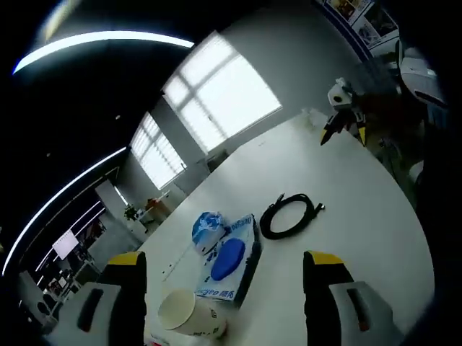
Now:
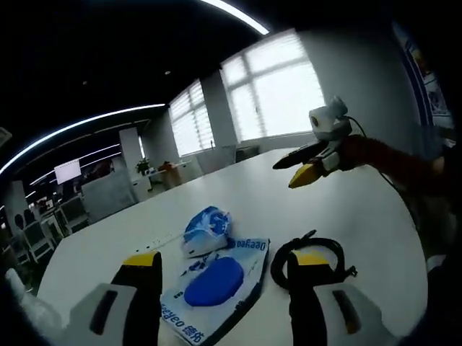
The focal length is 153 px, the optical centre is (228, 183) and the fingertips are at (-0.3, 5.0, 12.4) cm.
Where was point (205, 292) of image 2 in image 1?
[223, 267]
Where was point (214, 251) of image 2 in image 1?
[219, 241]
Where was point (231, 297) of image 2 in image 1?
[241, 260]
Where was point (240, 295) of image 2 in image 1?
[246, 255]
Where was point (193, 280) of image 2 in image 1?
[213, 266]
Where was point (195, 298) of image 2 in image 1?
[218, 274]
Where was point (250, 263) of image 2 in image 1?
[245, 234]
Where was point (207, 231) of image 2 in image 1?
[207, 228]
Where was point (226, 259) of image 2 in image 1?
[229, 241]
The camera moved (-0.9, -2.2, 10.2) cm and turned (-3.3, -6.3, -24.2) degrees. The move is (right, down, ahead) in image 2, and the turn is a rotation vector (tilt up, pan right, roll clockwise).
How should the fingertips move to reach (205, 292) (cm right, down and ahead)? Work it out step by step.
In image 1: (223, 267)
Lens distortion: too large to triangulate
Depth ~ 17.8 cm
Right of the camera ~ -3.3 cm
Down from the camera ~ 15.8 cm
Offset = (right, down, depth) - fingertips = (-3.3, 15.8, 17.8) - (-0.3, 5.0, 12.4) = (-3.0, 10.8, 5.4) cm
Would the fingertips close on that exact spot? no
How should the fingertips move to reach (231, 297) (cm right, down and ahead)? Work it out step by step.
In image 1: (241, 260)
Lens distortion: too large to triangulate
Depth ~ 16.6 cm
Right of the camera ~ 0.4 cm
Down from the camera ~ 15.6 cm
Offset = (right, down, depth) - fingertips = (0.4, 15.6, 16.6) - (-0.3, 5.0, 12.4) = (0.7, 10.6, 4.2) cm
Would the fingertips close on that exact spot? no
